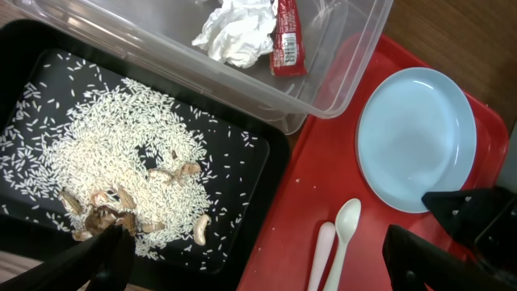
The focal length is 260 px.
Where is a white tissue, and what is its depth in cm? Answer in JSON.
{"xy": [234, 37], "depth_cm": 26.0}
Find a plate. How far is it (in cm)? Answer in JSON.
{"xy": [417, 137], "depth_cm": 35.4}
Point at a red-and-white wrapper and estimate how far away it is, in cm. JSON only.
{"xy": [287, 55], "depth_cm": 28.0}
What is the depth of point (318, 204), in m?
0.321
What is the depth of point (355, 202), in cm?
33.2
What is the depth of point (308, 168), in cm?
31.6
